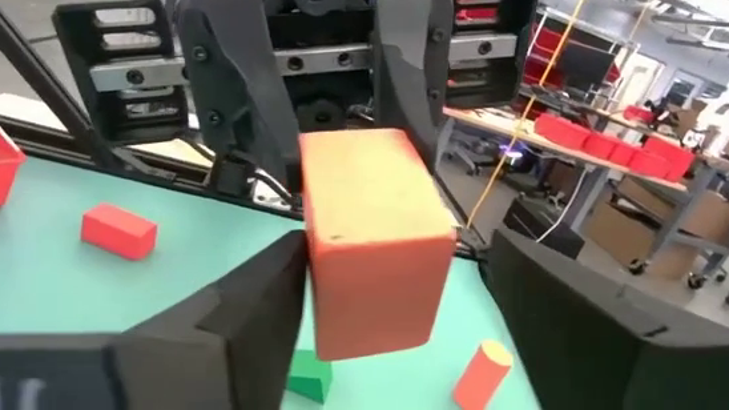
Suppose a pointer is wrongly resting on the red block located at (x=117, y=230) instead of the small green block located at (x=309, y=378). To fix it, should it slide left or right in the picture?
right
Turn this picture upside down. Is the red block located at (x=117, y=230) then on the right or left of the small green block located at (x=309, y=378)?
right
